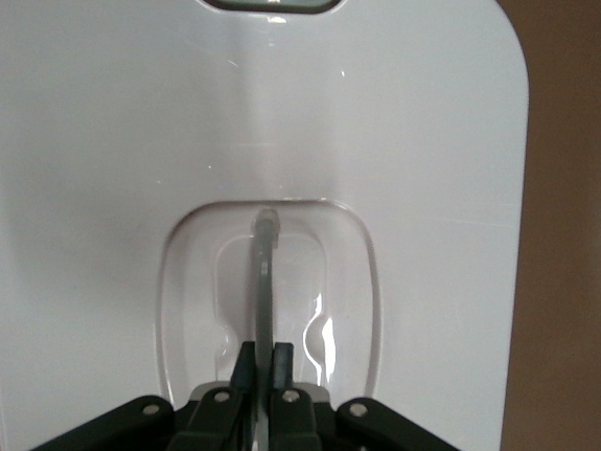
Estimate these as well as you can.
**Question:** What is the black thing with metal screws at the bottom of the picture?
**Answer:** It is your gripper, with its two fingers close together.

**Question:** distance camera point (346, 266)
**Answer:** Approx. 219 mm.

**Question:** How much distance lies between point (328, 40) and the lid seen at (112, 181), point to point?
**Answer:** Approx. 124 mm.

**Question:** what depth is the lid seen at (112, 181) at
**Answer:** Approx. 194 mm.

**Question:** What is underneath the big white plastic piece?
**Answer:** A plain brown surface is underneath it.

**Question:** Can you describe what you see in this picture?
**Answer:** A glossy white plastic panel with rounded corners and a molded recess sits on a brown surface, and a black gripper reaches in from the bottom around a thin, see-through strip.

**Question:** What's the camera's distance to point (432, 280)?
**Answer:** Approx. 223 mm.

